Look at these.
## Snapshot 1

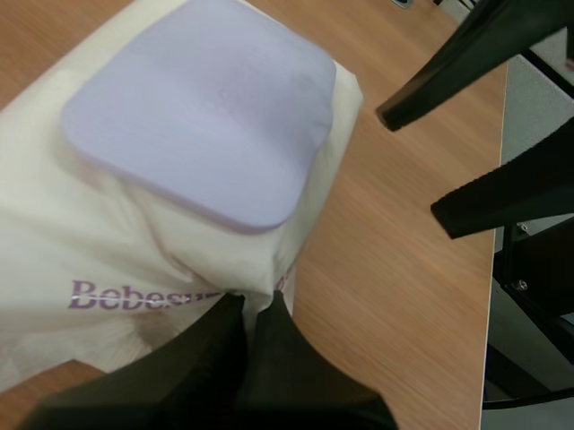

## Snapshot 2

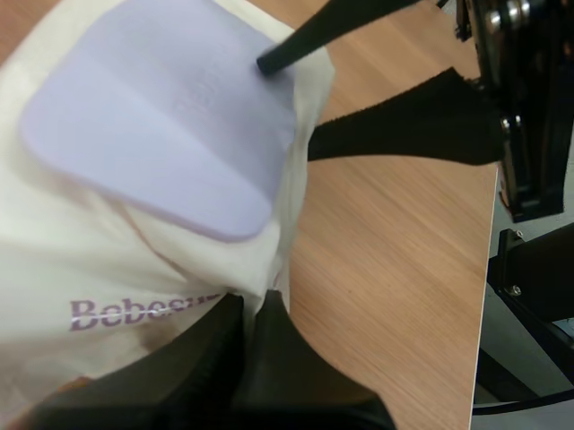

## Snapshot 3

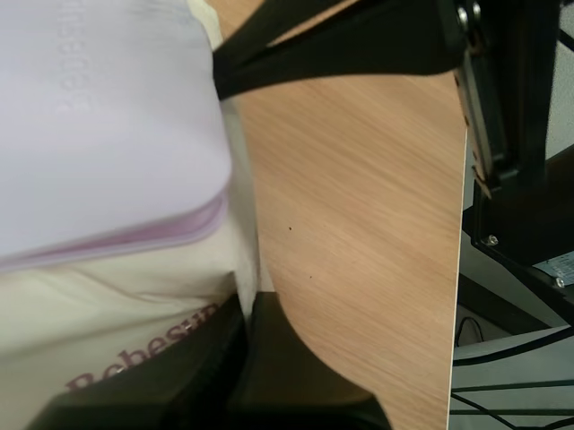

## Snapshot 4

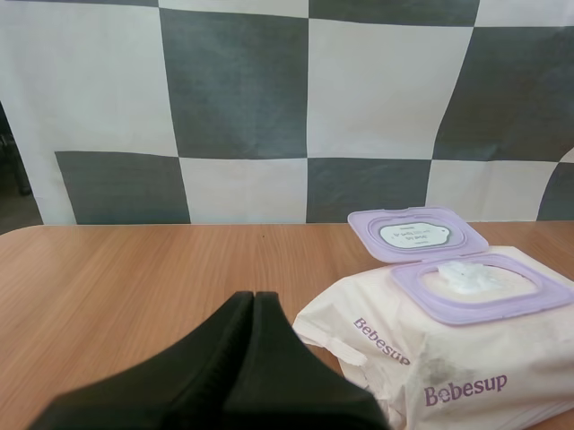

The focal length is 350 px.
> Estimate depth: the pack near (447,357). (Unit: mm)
197 millimeters.
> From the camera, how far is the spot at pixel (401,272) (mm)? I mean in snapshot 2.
235 millimeters.
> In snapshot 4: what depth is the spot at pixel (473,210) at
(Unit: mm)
459 millimeters.
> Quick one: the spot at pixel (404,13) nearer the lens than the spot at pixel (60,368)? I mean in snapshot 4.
No.
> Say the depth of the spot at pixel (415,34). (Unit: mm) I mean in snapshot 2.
460 millimeters.
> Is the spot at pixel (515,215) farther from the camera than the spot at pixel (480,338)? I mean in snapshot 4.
Yes.
